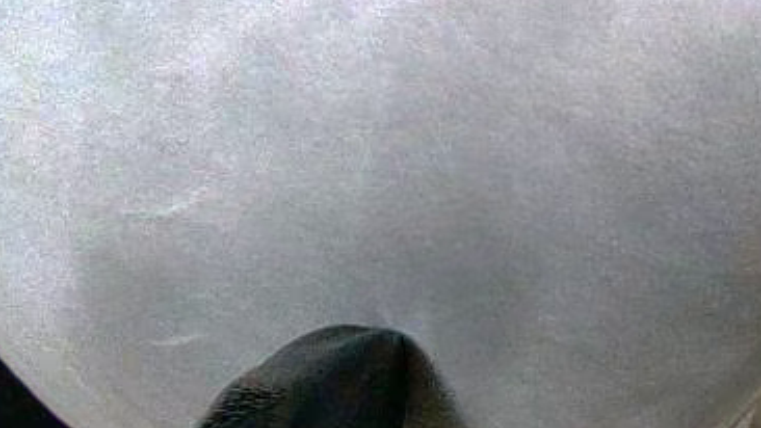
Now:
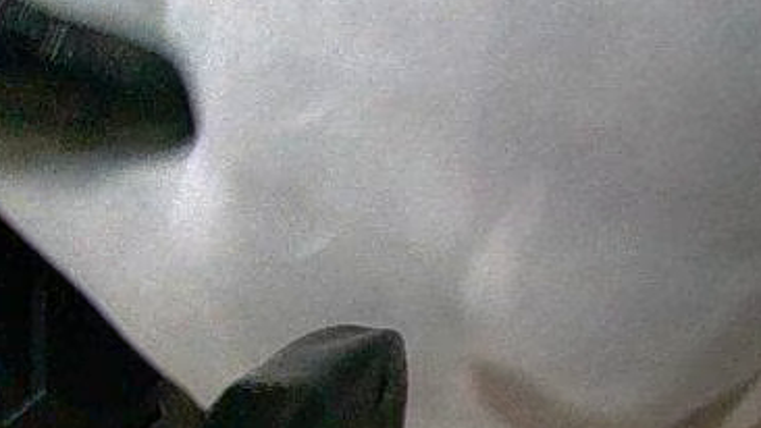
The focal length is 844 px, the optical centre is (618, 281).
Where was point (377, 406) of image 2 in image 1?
on the gripper
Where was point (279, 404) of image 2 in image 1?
on the gripper
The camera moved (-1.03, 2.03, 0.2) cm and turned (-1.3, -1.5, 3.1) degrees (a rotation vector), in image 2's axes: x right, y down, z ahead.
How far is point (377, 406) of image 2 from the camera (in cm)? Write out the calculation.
Match in image 1: it moves with the camera, so can't triangulate
Estimated depth ~ 9.3 cm
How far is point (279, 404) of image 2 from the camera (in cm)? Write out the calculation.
Match in image 1: it moves with the camera, so can't triangulate
Estimated depth ~ 7.5 cm
